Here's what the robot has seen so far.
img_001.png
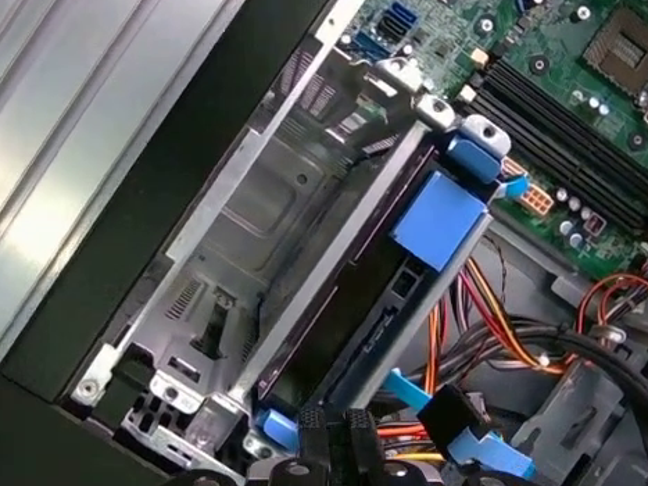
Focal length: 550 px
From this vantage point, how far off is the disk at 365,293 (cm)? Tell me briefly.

Close to 18.0 centimeters.

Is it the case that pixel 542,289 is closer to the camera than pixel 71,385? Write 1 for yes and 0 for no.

0

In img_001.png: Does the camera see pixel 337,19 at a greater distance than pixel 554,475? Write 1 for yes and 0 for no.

0

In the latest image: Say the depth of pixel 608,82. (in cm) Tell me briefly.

Roughly 32.2 centimeters.

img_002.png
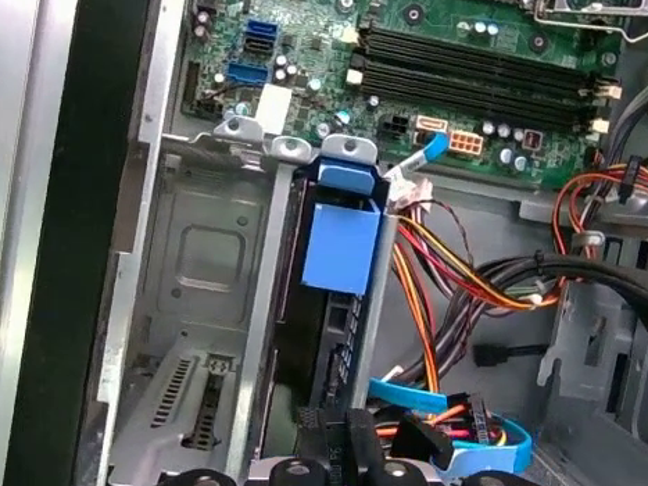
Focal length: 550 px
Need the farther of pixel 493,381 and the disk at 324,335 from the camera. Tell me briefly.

Pixel 493,381, I'd say.

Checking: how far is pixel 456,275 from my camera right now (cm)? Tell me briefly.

I'd estimate 27.0 centimeters.

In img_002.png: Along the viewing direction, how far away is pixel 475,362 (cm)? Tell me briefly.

Somewhere near 34.5 centimeters.

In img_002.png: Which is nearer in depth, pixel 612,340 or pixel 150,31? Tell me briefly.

The nearer one is pixel 150,31.

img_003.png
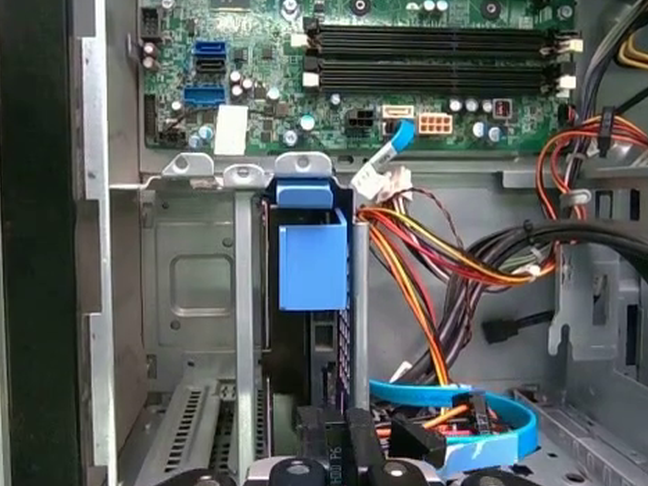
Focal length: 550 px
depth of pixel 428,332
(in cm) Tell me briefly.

The camera is 26.2 centimeters from pixel 428,332.

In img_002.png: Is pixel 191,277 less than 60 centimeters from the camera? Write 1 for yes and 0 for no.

1

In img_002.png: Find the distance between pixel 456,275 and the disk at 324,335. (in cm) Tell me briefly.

Straight line: 11.3 centimeters.

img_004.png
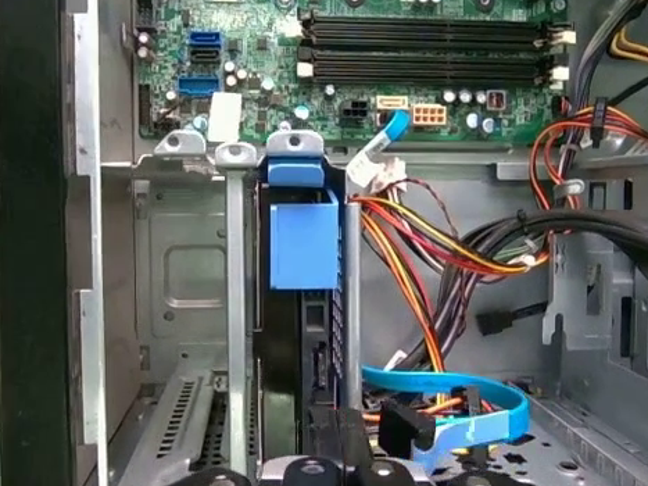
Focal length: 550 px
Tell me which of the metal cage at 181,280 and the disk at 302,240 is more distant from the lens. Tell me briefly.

That would be the metal cage.

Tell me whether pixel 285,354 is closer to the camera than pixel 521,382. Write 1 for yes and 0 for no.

1

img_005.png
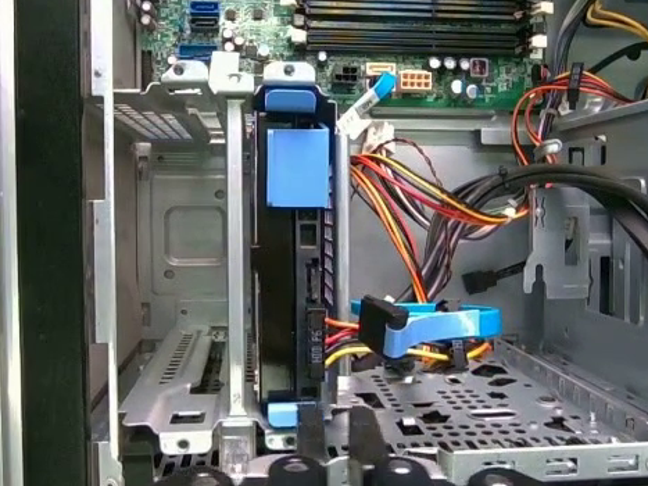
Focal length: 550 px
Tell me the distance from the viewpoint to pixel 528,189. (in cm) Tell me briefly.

About 30.6 centimeters from the camera.

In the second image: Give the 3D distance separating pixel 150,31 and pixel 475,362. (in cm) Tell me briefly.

27.7 centimeters or so.

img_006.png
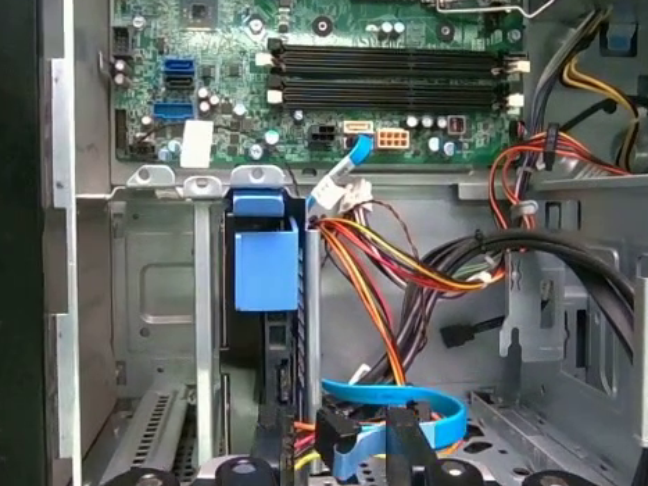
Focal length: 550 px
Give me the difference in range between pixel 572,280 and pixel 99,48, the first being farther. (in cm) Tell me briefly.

Pixel 572,280 is 8.4 centimeters farther back.

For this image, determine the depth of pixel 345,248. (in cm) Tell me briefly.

Its depth is about 27.8 centimeters.

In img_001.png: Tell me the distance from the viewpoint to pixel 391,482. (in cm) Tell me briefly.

It's 10.4 centimeters away.

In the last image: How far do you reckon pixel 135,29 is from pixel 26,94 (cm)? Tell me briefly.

The distance is about 16.7 centimeters.

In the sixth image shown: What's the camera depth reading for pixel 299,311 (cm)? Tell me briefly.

The depth is 19.0 centimeters.

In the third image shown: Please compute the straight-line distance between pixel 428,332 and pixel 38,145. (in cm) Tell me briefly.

Best guess: 18.7 centimeters.

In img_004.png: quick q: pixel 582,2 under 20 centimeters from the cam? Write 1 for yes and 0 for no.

0

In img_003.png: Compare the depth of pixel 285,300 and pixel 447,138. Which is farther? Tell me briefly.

pixel 447,138

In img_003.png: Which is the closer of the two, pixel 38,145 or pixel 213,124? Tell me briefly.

I'd say pixel 38,145.

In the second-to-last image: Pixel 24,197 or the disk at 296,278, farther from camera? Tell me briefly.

It's the disk at 296,278.

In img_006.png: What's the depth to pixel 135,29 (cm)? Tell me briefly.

Roughly 29.7 centimeters from the viewpoint.

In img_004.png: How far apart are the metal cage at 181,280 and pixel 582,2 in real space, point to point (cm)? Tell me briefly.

roughly 28.9 centimeters

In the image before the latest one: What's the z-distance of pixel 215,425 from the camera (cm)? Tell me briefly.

18.6 centimeters, roughly.

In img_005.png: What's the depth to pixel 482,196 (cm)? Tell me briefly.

Pixel 482,196 sits about 30.1 centimeters away.

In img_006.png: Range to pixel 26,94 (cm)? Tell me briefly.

15.1 centimeters or so.

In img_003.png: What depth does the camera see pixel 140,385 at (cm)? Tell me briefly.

Looks like 29.0 centimeters.

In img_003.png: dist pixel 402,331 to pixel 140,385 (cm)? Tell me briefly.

Approximately 15.2 centimeters.

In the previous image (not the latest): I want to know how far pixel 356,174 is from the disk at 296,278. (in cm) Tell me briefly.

Roughly 10.7 centimeters.

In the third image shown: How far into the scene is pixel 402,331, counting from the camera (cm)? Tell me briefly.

Estimated at 33.3 centimeters.

